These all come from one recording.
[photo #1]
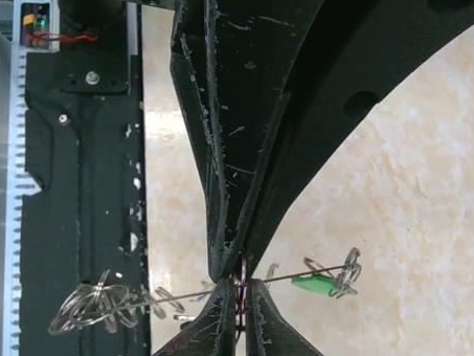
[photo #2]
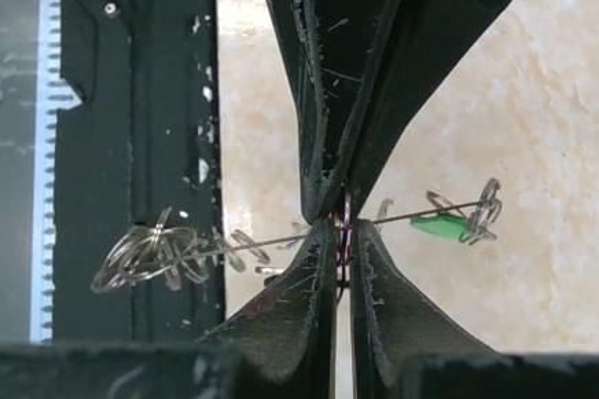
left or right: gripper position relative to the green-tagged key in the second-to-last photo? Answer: Left.
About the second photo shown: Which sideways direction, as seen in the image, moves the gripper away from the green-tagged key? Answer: Left.
